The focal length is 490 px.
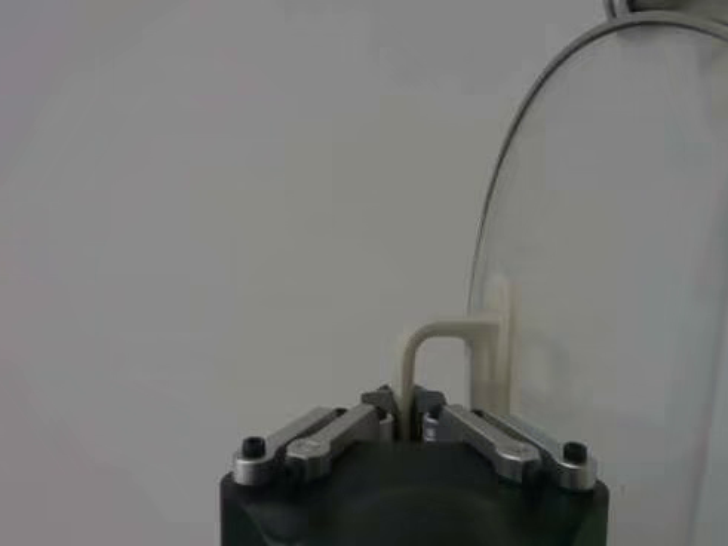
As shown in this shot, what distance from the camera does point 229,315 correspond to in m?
0.540

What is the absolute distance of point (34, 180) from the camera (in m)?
0.562

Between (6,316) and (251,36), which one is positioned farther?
(6,316)

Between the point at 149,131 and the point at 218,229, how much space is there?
0.134 m

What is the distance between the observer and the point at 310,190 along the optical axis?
52.5cm

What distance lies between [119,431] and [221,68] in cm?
41.9

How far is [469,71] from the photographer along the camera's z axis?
0.501 meters

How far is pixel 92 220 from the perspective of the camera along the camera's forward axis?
1.824 feet

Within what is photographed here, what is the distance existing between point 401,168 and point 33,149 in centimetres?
41.9

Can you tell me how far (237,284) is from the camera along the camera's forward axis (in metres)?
0.538

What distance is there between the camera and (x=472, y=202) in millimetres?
505

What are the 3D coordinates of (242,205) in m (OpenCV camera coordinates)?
(-0.131, -0.073, 0.535)

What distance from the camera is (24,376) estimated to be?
0.573 meters

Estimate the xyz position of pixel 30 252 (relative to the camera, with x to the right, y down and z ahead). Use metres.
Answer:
(-0.382, -0.023, 0.568)

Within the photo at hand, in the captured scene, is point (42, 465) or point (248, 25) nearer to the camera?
point (248, 25)

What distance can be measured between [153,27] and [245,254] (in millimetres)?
269
